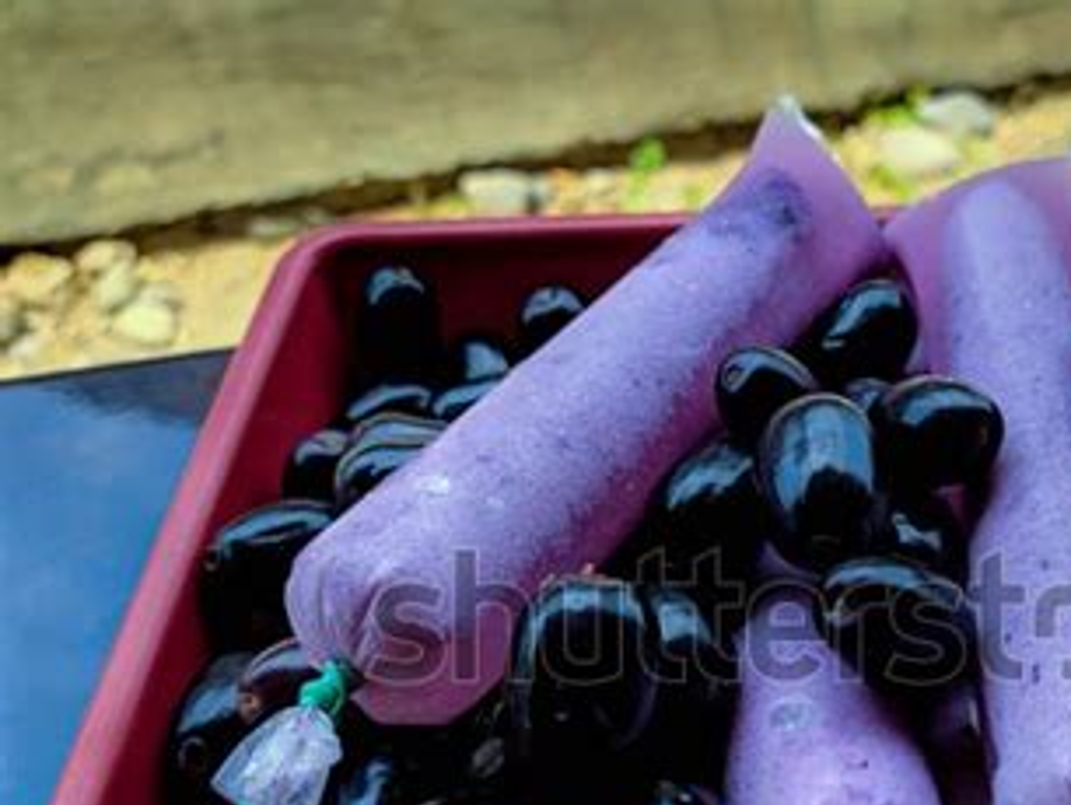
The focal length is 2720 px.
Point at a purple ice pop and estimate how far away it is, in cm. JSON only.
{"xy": [1065, 582], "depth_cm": 45.9}
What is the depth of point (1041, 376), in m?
0.50
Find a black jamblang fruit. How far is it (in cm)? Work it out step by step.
Location: (820, 481)
Opposite edges: (817, 393), (824, 568)
Size in pixels = sqrt((824 - 817)**2 + (568 - 393)**2) = 175 px
Actual size ~ 3.0 cm
Depth = focal length * actual size / size in pixels = 2720 * 3.0 / 175 = 46.6 cm
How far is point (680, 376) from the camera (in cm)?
50.7
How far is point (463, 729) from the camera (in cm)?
47.2
